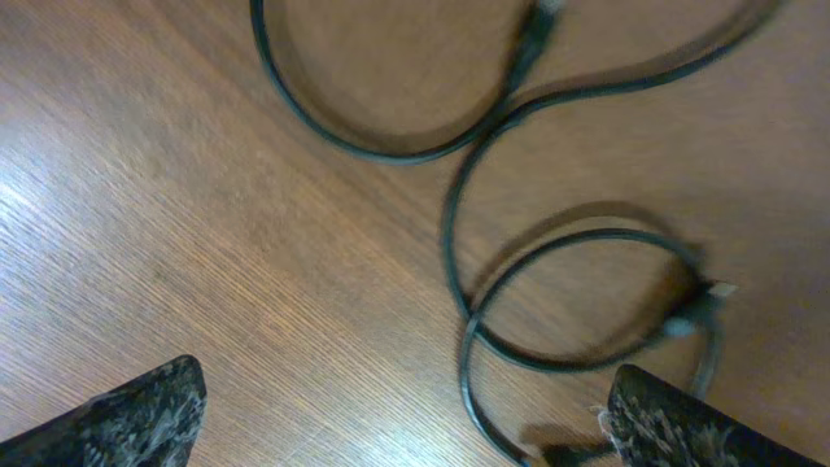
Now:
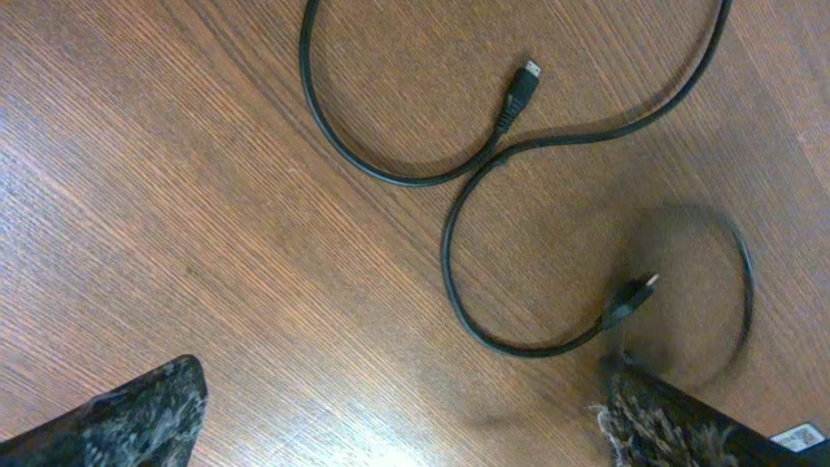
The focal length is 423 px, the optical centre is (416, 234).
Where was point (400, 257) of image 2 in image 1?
[397, 249]
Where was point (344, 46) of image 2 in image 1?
out of view
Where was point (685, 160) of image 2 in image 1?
[774, 103]
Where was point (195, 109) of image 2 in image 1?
[143, 92]
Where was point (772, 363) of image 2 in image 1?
out of view
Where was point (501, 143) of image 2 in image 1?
[513, 101]
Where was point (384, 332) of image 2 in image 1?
[385, 338]
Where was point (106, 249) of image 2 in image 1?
[69, 257]
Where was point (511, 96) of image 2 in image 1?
[525, 40]
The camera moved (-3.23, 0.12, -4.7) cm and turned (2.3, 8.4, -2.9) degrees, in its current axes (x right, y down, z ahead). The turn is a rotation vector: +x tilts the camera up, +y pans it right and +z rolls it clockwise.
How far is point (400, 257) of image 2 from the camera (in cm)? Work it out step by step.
Same point in image 1: (397, 249)
Lens distortion: small
Corrected for the turn = (397, 249) rotated by (-2.3, -8.4, 2.9) degrees = (333, 264)
Disparity in x = 333 − 400 = -67 px
Pixels from centre = 333 − 416 = -83 px
Depth = (focal length × move right − pixels from centre × move ahead) / disparity = (423 × (-3.23) − (-83) × (-4.7)) / (-67) = (-1366.29 − 390.1) / (-67) = -1756.39 / (-67) = 26.2 cm
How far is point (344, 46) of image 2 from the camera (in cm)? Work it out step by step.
Same point in image 1: out of view, so can't triangulate
Depth by eye ≈ 23.4 cm
